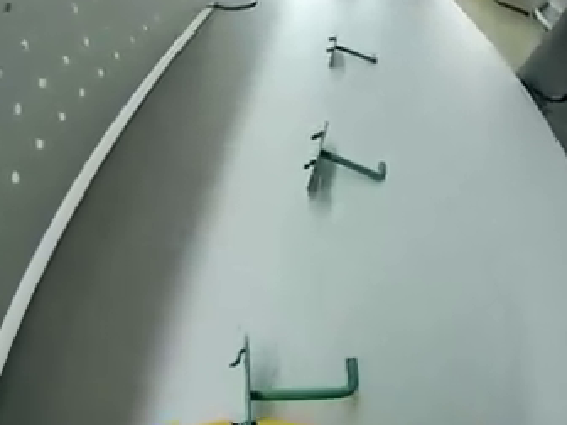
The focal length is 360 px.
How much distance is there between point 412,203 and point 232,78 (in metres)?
0.18

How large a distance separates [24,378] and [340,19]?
434 mm

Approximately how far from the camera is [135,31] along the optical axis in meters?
0.25

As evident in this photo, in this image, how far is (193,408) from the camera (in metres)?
0.12

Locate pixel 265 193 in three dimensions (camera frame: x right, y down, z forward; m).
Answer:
(-0.010, -0.011, 0.196)

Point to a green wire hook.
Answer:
(309, 393)

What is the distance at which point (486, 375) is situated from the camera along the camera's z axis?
128 millimetres

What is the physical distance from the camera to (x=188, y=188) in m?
0.20

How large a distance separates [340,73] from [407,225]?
0.16m

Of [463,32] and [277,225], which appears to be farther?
[463,32]

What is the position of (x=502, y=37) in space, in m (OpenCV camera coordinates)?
(1.523, -1.227, 1.896)

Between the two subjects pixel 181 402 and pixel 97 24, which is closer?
pixel 181 402

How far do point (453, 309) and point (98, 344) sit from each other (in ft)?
0.55

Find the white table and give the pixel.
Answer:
(453,265)

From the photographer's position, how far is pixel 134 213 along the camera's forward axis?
190 millimetres

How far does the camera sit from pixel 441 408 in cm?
12.1

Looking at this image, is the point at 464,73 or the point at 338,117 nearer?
the point at 338,117

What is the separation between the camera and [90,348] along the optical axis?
139 mm

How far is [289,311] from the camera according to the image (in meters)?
0.15
